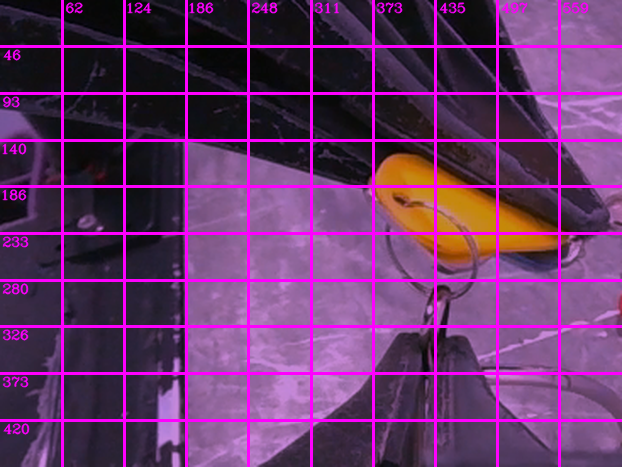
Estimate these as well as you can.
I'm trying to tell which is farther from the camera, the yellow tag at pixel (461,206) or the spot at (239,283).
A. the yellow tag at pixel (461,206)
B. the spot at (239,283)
B
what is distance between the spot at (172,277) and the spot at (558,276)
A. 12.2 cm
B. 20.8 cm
B
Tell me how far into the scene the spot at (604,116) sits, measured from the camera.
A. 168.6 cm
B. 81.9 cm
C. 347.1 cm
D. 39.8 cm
D
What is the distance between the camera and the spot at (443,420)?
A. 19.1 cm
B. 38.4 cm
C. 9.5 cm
C
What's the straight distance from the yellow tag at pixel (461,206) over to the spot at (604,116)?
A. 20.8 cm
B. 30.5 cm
B
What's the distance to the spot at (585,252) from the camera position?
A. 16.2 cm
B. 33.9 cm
B
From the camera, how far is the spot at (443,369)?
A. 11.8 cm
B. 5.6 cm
A
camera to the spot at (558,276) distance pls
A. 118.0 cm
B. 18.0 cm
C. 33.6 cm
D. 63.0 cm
C
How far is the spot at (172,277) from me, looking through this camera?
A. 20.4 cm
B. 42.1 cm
B
